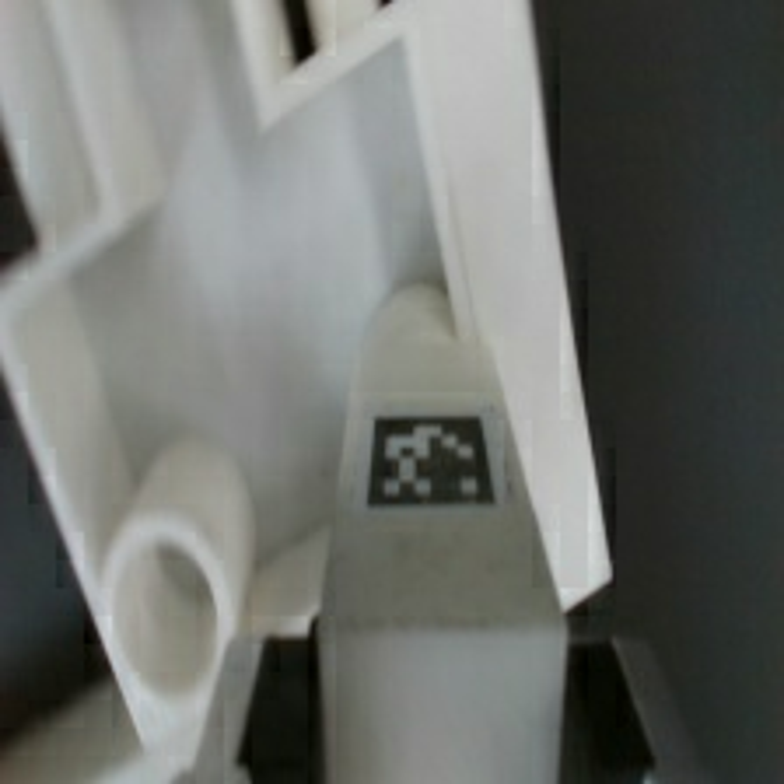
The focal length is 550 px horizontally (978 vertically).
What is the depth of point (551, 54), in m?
0.142
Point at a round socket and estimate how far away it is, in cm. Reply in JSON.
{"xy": [166, 579], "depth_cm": 16.2}
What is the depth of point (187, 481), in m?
0.141
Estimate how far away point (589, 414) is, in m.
0.161
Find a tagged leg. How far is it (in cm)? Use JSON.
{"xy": [435, 421], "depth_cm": 9.2}
